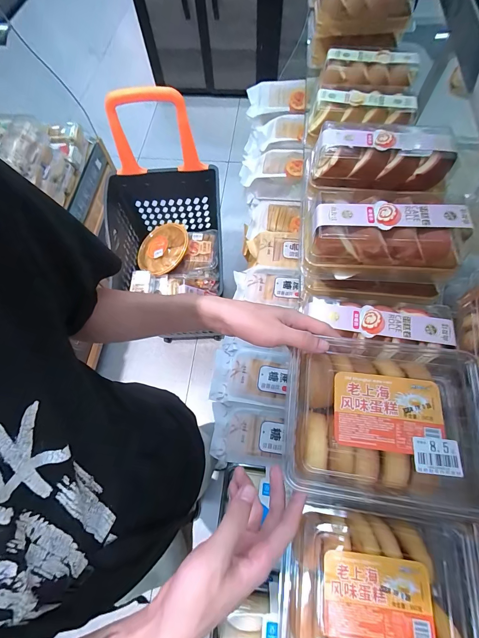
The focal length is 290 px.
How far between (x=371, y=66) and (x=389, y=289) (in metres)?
0.503

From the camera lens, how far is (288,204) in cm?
80.1

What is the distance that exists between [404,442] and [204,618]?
212 millimetres

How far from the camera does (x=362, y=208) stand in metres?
0.373

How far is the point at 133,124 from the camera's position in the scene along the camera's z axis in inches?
62.07

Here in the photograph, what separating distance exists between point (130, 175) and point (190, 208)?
22.7 cm

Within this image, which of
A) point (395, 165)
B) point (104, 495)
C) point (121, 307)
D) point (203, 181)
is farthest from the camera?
point (203, 181)

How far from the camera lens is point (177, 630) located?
7.95 inches

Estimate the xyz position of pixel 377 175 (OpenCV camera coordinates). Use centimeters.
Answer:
(20.1, -21.0, 42.7)

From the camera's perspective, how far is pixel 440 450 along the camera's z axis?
26.2 centimetres

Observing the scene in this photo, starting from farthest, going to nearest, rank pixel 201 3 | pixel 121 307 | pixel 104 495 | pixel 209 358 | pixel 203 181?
pixel 201 3
pixel 209 358
pixel 203 181
pixel 121 307
pixel 104 495

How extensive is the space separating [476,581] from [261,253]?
2.187 ft

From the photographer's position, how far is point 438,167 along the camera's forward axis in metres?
0.406

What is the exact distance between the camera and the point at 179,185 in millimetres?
1011

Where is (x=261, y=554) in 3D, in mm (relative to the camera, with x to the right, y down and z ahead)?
(18, 189, 232)

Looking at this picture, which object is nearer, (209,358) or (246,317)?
(246,317)

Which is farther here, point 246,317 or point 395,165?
point 395,165

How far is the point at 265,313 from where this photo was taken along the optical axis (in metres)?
0.303

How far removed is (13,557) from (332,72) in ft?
2.796

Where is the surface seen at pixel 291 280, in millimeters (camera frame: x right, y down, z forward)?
(128, -94, 709)

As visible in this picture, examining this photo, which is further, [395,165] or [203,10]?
[203,10]

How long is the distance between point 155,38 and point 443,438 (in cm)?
246.7

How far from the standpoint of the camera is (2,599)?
0.214 m
